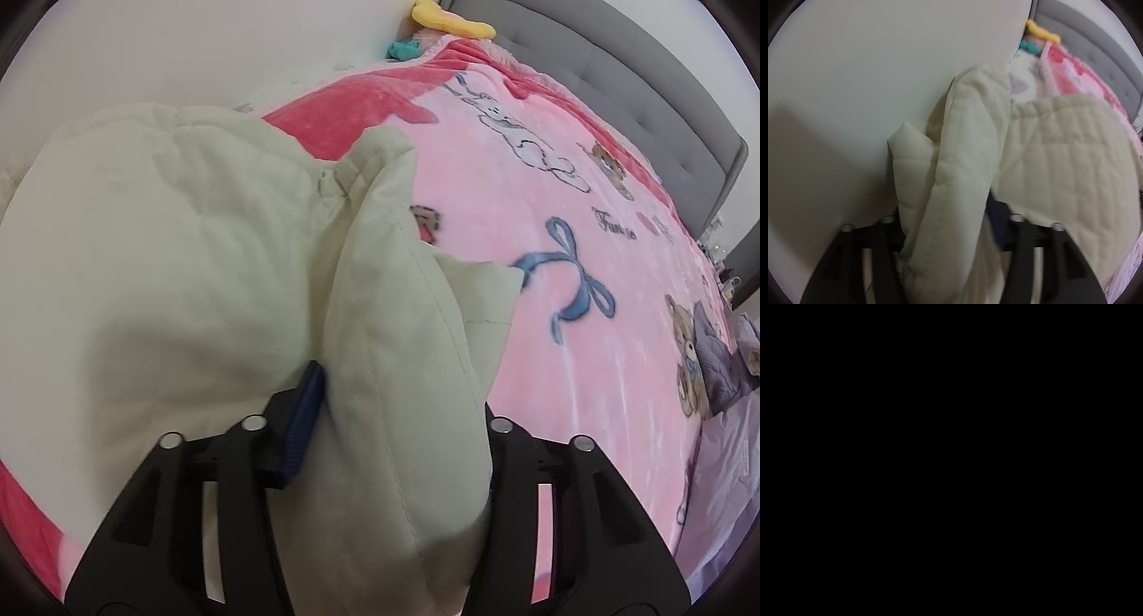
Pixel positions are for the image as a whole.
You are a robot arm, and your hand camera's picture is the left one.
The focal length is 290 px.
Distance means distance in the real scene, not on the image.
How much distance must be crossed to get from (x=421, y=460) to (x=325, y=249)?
100 millimetres

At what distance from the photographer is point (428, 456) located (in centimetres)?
7.0

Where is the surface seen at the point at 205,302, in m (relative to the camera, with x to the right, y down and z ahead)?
(-0.067, 0.001, 0.100)

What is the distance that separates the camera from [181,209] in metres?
0.104

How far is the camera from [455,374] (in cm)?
8.9

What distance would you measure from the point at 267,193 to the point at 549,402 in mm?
230

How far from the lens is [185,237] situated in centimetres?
10.2

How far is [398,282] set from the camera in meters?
0.104

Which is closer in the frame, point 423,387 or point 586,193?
point 423,387

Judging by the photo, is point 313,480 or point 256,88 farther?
point 256,88

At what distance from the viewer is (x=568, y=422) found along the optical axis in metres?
0.178

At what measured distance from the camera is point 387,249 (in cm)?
11.2

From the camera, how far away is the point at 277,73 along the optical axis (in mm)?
454

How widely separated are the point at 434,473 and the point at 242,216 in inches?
4.78

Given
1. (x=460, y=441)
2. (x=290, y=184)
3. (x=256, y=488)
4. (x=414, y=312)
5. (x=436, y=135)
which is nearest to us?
(x=256, y=488)

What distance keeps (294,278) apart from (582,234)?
0.374 m

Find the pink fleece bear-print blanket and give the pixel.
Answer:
(595,294)

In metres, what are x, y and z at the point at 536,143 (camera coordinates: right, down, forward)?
(0.302, -0.297, 0.439)
